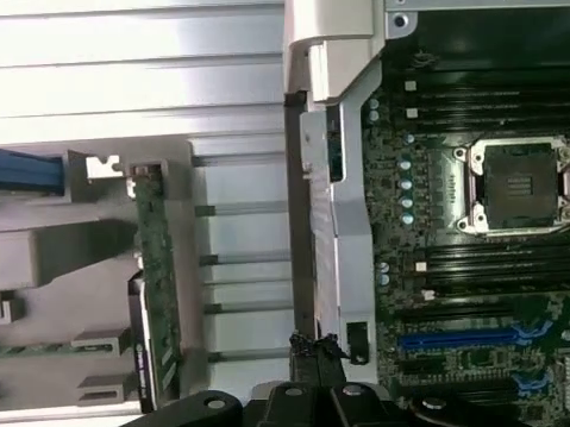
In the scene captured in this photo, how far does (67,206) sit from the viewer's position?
36.8cm

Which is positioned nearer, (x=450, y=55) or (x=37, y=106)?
(x=450, y=55)

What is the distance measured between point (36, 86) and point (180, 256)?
179 millimetres

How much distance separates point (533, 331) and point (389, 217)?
0.459 feet

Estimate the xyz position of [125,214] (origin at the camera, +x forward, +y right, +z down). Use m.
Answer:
(0.372, -0.126, 0.001)

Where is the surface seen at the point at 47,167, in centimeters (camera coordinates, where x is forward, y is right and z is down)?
(31.6, -16.0, -3.1)

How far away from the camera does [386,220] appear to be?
14.23 inches

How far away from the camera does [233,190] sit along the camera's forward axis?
0.379 metres

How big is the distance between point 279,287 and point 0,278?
8.02 inches

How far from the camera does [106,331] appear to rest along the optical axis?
1.220 feet

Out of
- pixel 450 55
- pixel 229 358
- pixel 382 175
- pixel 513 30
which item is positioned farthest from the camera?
pixel 229 358

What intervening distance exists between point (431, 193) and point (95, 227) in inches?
9.82

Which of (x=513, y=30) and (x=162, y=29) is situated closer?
(x=513, y=30)

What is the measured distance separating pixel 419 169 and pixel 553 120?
112mm

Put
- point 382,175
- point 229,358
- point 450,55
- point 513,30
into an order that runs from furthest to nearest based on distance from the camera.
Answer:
point 229,358 > point 382,175 > point 450,55 > point 513,30

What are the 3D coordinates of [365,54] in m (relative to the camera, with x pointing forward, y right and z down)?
(0.211, 0.037, -0.072)

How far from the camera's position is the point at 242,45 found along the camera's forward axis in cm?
37.4

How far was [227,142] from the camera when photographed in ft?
1.237

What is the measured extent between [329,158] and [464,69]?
19.0 centimetres

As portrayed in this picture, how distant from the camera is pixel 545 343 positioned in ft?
1.200

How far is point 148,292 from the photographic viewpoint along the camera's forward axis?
299 millimetres

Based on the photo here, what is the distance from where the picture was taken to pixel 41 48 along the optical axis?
375 millimetres
